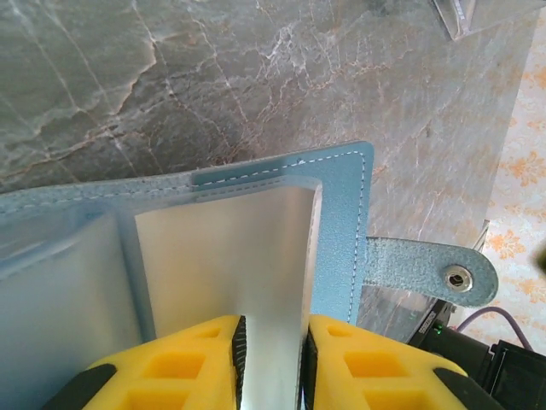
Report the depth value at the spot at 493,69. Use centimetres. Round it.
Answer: 33 centimetres
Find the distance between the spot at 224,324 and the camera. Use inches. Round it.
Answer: 3 inches
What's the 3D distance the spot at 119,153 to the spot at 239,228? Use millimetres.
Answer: 34 millimetres
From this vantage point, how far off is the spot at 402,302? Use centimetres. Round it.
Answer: 30 centimetres
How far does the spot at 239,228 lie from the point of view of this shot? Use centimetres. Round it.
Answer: 9 centimetres
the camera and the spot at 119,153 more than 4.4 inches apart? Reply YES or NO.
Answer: NO
